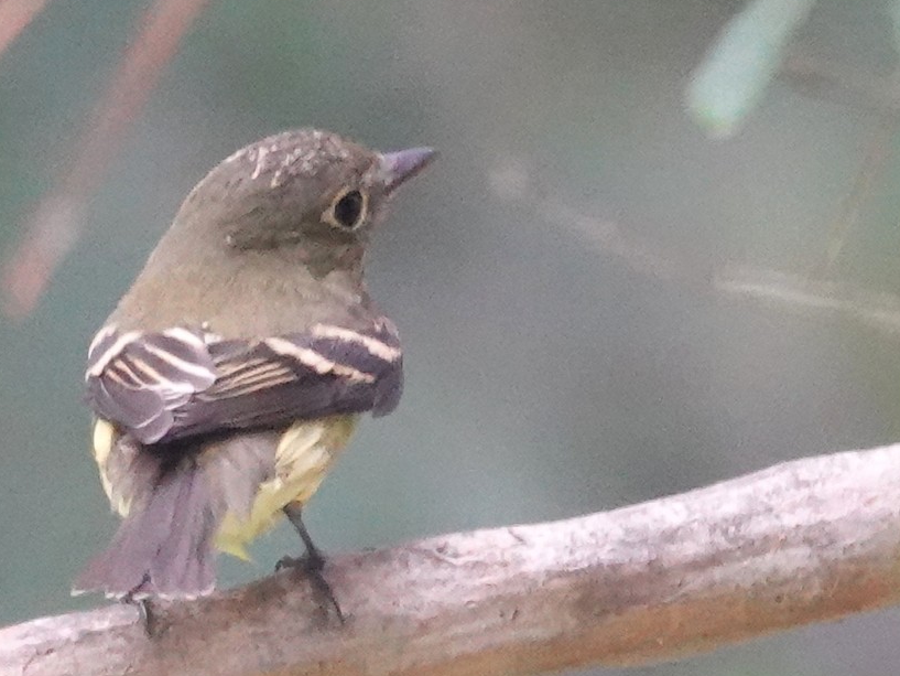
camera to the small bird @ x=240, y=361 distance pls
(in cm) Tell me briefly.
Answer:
The small bird @ x=240, y=361 appears at a camera distance of 36.3 centimeters.
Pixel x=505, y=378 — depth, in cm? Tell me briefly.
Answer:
Looking through the camera, pixel x=505, y=378 is about 48.5 centimeters away.
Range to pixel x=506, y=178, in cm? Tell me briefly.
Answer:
The depth of pixel x=506, y=178 is 47.9 centimeters.
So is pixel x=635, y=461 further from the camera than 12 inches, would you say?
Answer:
yes
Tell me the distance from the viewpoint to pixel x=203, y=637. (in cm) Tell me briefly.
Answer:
The estimated depth of pixel x=203, y=637 from the camera is 34.7 centimeters.
